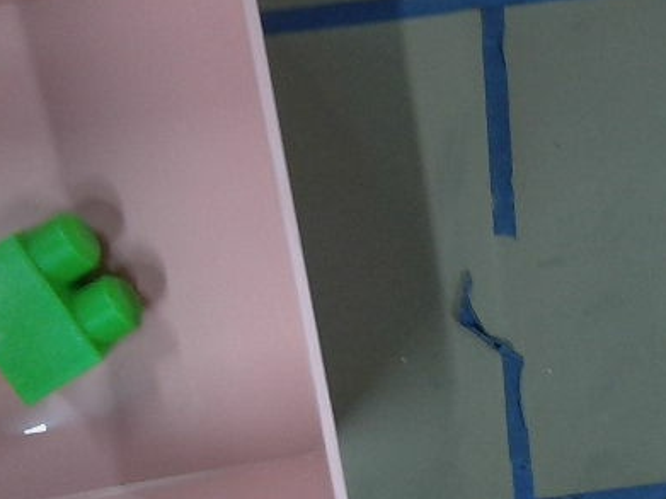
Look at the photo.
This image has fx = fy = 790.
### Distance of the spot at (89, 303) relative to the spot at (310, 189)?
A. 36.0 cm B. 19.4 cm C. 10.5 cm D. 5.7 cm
C. 10.5 cm

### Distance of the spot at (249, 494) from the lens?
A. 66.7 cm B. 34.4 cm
B. 34.4 cm

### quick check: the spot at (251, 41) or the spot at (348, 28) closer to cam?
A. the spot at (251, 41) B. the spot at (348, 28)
A. the spot at (251, 41)

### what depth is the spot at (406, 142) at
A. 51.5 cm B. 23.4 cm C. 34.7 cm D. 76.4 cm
C. 34.7 cm

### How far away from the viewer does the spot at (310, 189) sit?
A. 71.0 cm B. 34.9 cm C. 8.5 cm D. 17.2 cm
B. 34.9 cm

